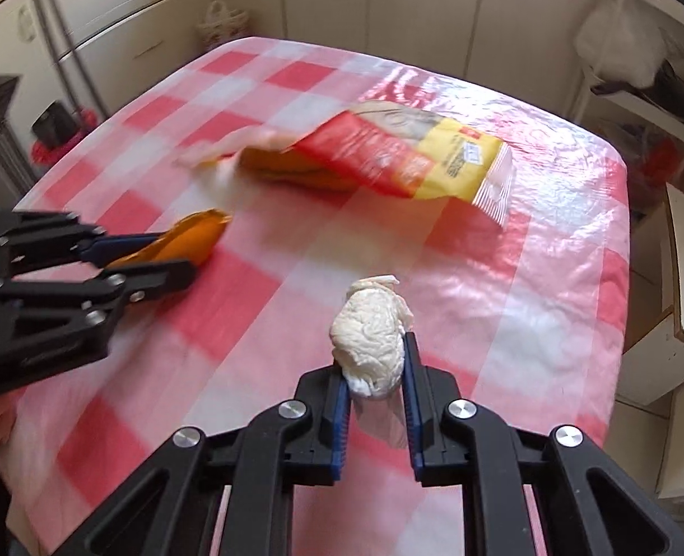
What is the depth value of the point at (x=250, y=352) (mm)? About 160 millimeters.
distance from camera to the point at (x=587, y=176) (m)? 0.211 meters.
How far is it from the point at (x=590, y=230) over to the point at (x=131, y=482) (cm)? Around 25.8 centimeters.
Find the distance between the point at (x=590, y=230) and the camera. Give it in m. I'd estimate 0.185 meters.
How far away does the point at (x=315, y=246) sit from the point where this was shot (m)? Roughly 0.192 meters.
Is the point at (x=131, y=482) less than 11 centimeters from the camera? Yes
